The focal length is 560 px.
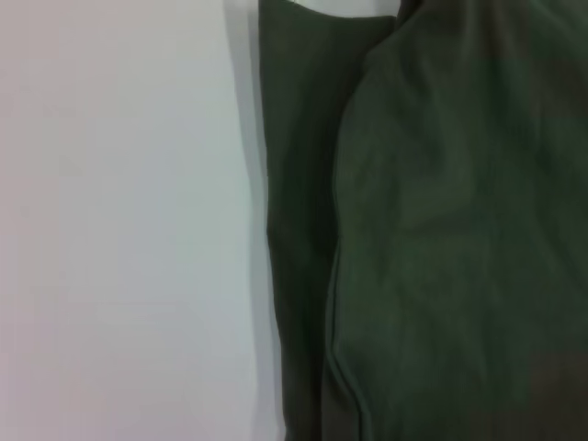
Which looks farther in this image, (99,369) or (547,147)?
(547,147)

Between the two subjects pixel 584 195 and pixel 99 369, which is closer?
pixel 99 369

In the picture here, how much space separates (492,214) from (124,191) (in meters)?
0.15

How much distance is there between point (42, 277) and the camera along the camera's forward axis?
7.77 inches

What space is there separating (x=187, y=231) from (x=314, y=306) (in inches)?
2.20

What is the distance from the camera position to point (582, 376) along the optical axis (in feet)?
0.73

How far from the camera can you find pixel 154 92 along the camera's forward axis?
0.23 meters

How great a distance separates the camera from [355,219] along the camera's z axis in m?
0.22

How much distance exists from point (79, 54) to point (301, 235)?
11.5 cm

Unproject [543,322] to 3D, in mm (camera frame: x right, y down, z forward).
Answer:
(102, 40, 226)

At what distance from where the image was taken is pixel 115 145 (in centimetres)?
21.7

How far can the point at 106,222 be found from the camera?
0.681 feet

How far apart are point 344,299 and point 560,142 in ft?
0.41

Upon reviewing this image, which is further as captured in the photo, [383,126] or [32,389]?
[383,126]

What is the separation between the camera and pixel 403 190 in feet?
0.75

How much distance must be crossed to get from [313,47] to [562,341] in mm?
159

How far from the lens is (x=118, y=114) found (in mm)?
221

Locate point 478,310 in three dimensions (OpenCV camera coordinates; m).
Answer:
(0.076, 0.034, 0.224)

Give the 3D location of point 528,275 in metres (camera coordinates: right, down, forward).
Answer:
(0.099, 0.021, 0.232)

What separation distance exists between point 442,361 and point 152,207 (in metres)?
0.12

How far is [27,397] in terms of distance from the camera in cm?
18.5
